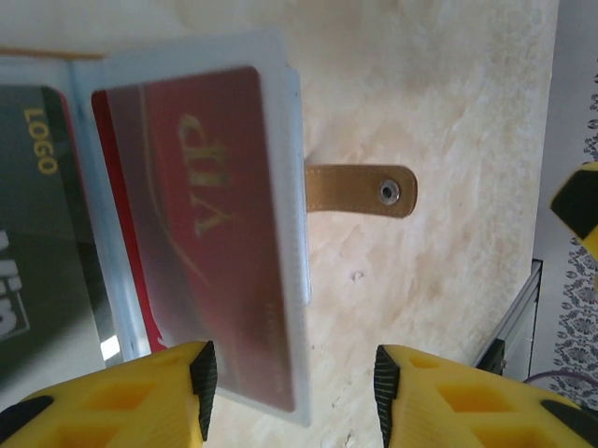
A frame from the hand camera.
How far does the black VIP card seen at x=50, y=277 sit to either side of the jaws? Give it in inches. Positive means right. -2.5
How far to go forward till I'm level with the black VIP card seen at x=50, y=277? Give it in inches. 0.3
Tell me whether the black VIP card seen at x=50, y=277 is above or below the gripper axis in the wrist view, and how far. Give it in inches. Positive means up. 0.8
